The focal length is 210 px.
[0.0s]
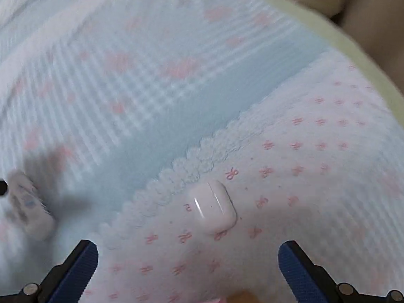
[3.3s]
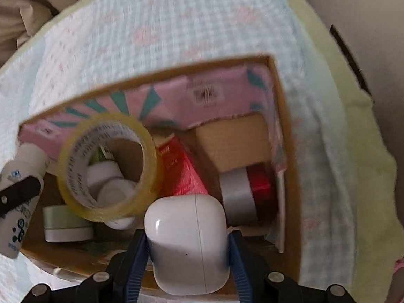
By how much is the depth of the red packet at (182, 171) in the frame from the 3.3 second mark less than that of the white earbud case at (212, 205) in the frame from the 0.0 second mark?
3.3 cm

